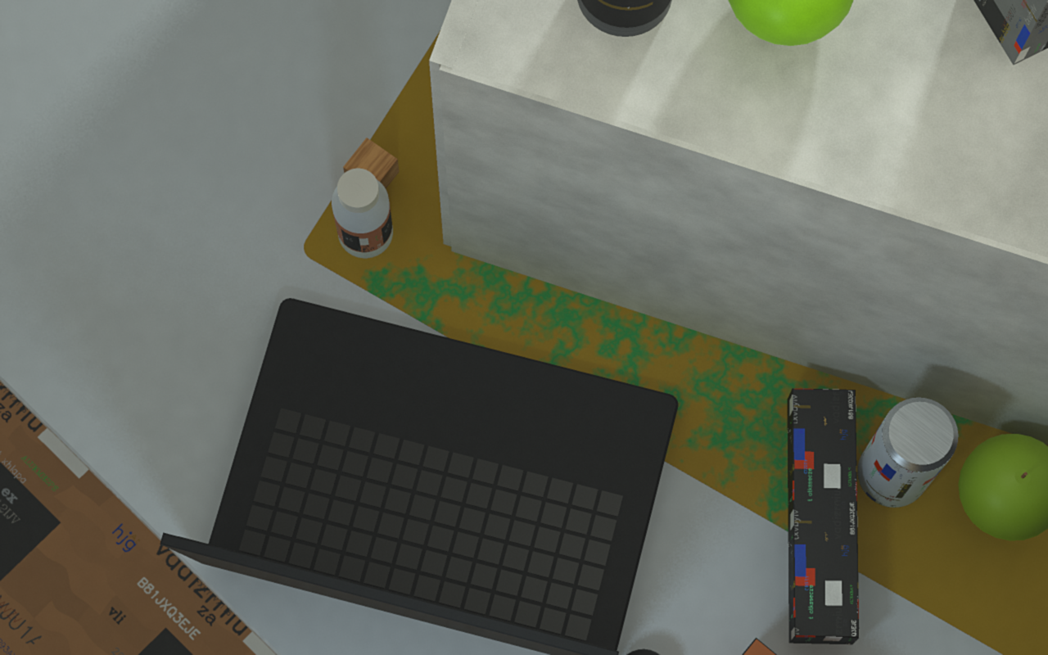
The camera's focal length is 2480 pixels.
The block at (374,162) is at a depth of 1.88 metres.
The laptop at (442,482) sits 1.84 metres from the camera.
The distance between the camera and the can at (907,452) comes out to 1.72 metres.
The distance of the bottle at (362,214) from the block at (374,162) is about 0.08 metres.
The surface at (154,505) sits 1.84 metres from the camera.
